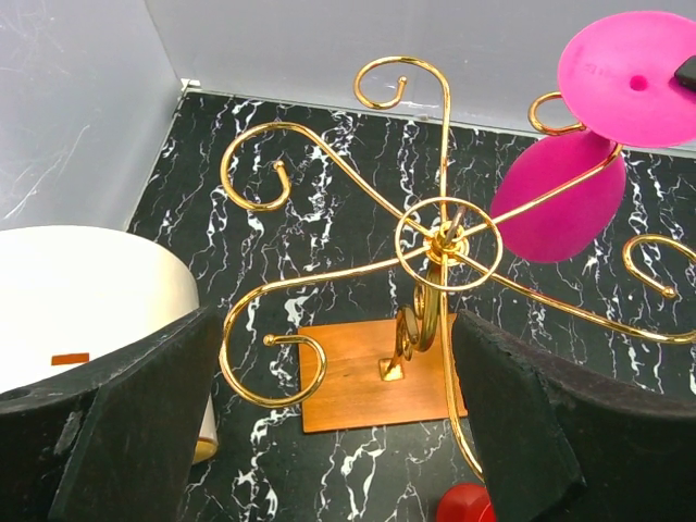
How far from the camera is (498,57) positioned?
0.60 meters

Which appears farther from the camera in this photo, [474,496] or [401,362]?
[401,362]

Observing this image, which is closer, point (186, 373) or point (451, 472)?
point (186, 373)

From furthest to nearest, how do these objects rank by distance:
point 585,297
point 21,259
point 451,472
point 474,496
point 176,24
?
1. point 176,24
2. point 585,297
3. point 451,472
4. point 474,496
5. point 21,259

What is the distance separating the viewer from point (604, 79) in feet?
0.66

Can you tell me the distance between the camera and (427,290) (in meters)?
0.26

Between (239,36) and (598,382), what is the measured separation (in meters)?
0.69

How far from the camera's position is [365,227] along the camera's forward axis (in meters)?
0.60

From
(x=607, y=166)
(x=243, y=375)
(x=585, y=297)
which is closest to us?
(x=607, y=166)

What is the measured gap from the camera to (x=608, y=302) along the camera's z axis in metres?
0.55

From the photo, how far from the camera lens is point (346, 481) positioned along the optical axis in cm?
46.0

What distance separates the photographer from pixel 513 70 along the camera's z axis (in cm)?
60.8

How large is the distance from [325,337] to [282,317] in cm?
6.8

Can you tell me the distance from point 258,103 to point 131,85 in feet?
0.62

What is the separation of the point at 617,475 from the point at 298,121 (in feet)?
2.24

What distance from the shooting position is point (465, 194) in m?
0.62

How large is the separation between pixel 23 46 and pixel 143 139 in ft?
0.73

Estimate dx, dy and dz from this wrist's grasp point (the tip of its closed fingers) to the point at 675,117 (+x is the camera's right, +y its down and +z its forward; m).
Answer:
(0.152, -0.084, 0.039)

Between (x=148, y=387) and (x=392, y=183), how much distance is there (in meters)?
0.57

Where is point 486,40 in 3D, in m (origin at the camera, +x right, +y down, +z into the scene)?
(0.201, -0.306, 0.578)

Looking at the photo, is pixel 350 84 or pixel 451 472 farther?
pixel 350 84

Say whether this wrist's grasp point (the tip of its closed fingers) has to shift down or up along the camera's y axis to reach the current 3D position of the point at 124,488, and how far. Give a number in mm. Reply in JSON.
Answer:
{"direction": "down", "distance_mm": 26}

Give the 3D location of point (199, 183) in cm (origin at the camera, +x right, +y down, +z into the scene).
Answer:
(-20.8, -11.9, 62.8)

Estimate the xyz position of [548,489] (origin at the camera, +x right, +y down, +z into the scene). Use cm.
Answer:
(3.9, 4.3, 7.9)

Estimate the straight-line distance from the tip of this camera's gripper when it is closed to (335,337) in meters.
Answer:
0.37

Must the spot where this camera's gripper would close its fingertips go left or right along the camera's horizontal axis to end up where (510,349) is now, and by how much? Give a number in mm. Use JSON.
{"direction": "right", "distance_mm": 43}

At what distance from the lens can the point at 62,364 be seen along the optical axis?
0.27 meters
